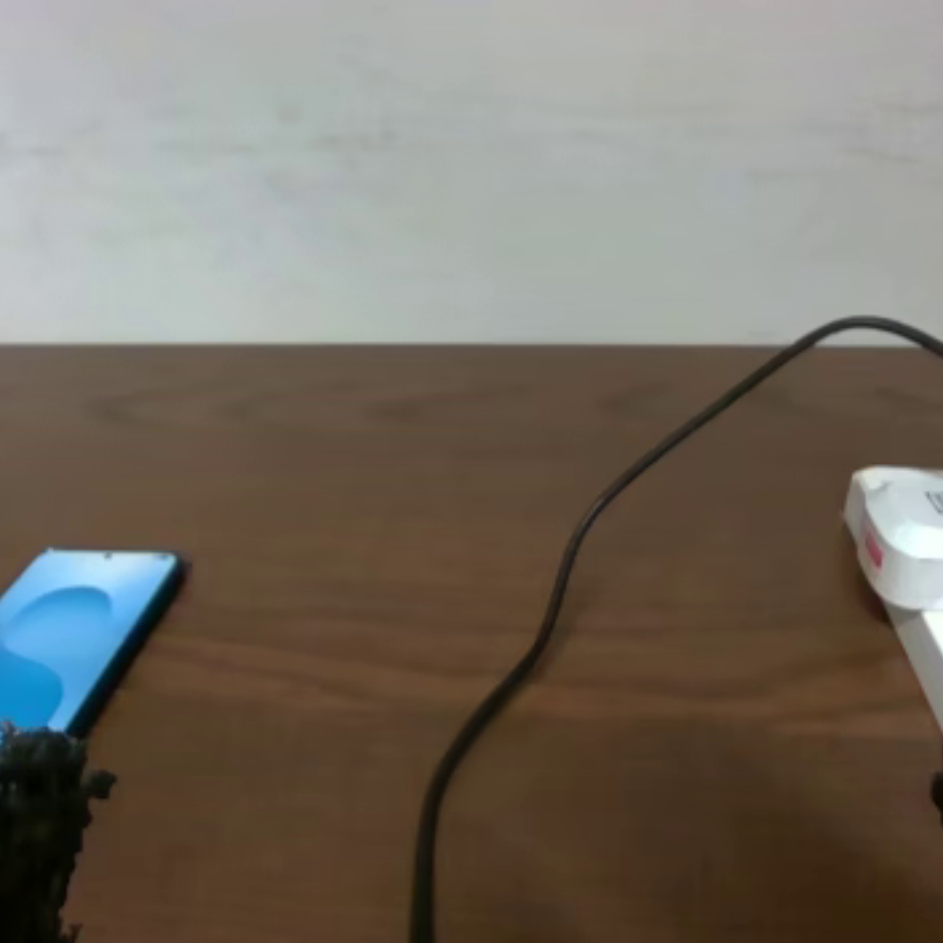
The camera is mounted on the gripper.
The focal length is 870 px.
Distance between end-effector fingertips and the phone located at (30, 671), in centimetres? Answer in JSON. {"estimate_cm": 31}
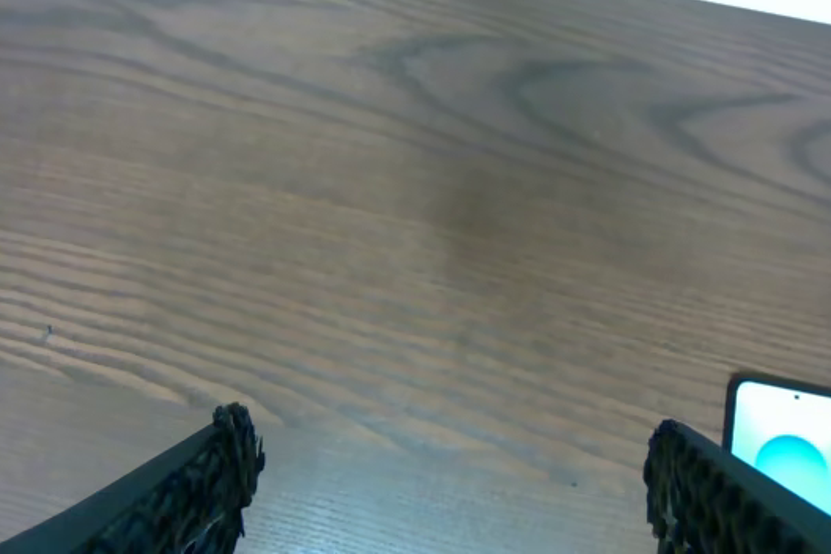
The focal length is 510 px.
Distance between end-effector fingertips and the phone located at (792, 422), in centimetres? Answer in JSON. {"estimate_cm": 29}
